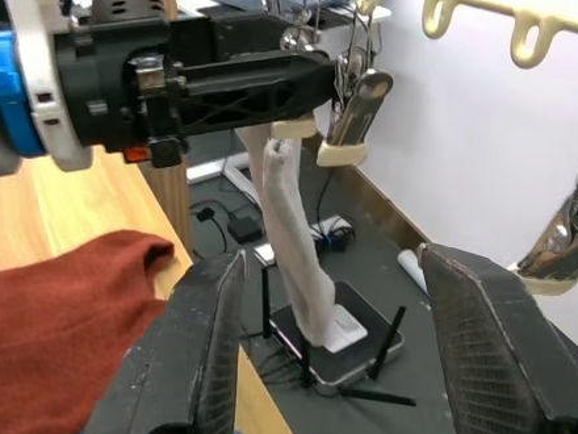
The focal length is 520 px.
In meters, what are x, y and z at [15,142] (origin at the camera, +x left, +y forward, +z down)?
(0.107, 0.199, -0.029)

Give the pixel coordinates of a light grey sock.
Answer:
[298, 232]

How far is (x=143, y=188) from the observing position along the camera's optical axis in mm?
502

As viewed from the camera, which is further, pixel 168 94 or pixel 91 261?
pixel 91 261

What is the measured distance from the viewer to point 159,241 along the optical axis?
0.41 metres

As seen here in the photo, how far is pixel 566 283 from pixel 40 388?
29.9 cm

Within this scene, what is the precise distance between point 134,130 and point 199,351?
15.0 cm

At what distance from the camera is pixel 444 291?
9.2 centimetres

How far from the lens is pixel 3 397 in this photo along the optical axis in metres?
0.31

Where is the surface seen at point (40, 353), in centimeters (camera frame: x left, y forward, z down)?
(16.3, 33.6, 8.9)

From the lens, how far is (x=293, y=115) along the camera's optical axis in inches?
8.14

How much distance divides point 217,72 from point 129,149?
4.9 cm

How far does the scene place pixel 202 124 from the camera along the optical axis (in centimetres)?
20.1

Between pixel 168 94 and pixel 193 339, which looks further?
pixel 168 94

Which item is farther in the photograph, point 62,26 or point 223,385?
point 62,26

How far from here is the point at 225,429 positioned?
0.245ft

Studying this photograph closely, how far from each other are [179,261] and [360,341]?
0.74 meters

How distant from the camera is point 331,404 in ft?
3.39
